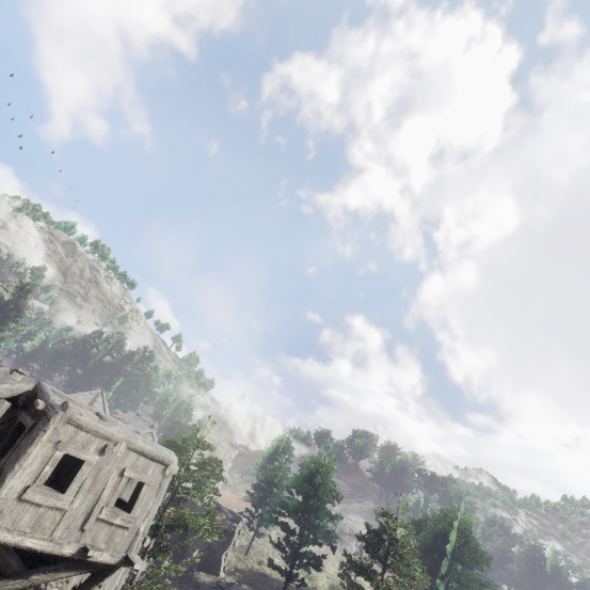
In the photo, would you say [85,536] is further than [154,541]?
No

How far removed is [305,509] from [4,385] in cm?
2319

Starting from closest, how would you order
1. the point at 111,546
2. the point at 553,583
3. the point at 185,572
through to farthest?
the point at 111,546 → the point at 185,572 → the point at 553,583

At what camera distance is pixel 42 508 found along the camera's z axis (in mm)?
9286

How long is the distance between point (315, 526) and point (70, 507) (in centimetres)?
1973

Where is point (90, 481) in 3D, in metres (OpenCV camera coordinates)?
(-6.05, 5.49, 10.23)

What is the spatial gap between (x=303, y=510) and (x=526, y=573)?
5547cm

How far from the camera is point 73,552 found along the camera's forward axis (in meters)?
9.75

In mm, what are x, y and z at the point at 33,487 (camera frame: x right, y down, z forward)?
(-6838, 5007, 9063)

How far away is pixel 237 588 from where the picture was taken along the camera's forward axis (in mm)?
24391

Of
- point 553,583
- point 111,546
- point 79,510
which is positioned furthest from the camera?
point 553,583

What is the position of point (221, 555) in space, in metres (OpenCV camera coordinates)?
(-5.88, 20.73, 27.84)

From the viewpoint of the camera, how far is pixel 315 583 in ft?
110

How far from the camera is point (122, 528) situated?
11.0 metres

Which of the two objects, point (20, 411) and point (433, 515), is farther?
point (433, 515)

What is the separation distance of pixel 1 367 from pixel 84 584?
25.2ft

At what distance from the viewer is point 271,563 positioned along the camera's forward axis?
2446cm

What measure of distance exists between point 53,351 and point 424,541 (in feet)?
209

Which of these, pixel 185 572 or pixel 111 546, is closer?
pixel 111 546

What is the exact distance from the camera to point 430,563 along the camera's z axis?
2625 centimetres

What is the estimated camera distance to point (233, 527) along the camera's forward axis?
27.2 meters

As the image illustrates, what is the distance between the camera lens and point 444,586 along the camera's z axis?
23.9 meters

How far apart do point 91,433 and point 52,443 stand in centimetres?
99
